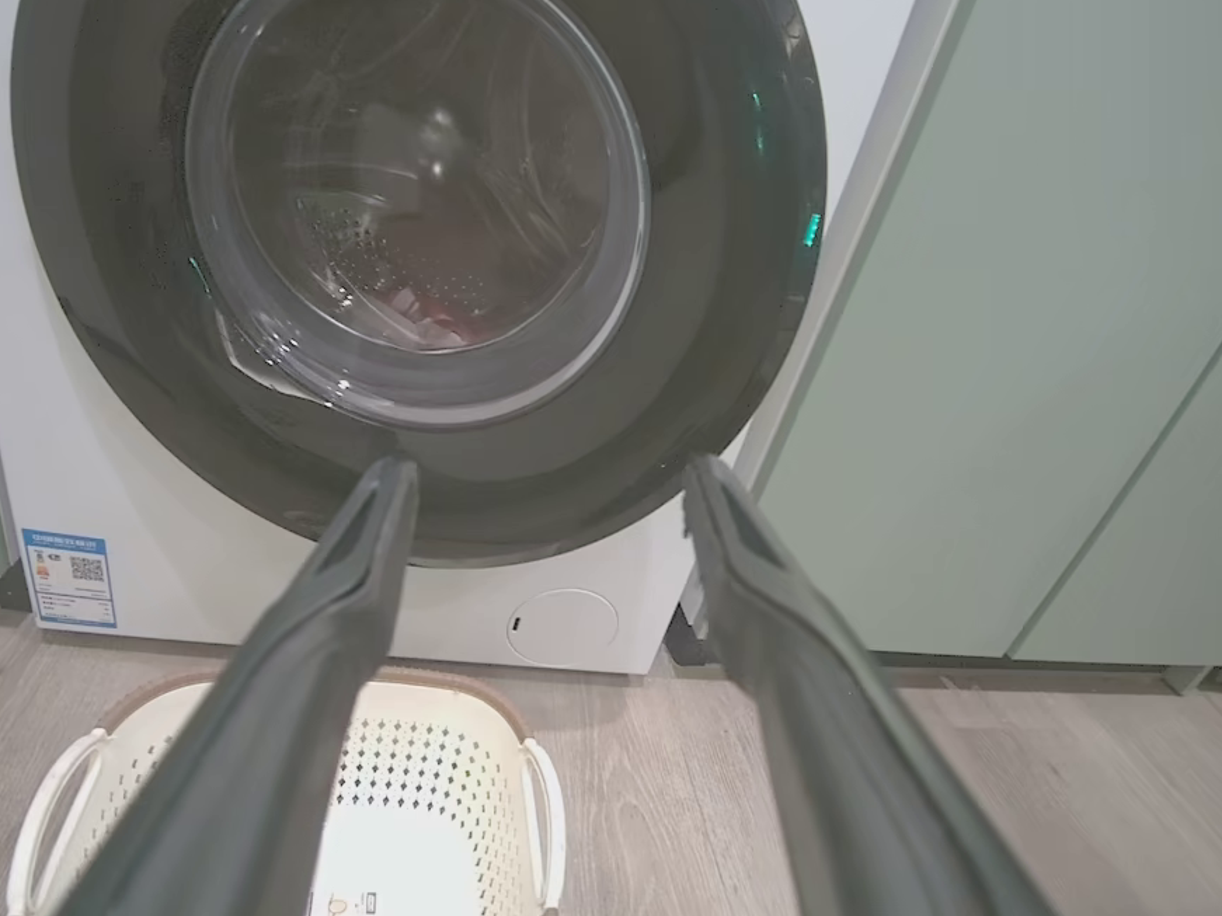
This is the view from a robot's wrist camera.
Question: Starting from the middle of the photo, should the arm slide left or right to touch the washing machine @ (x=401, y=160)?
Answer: Left.

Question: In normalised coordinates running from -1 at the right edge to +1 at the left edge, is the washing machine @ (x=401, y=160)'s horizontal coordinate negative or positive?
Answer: Positive.

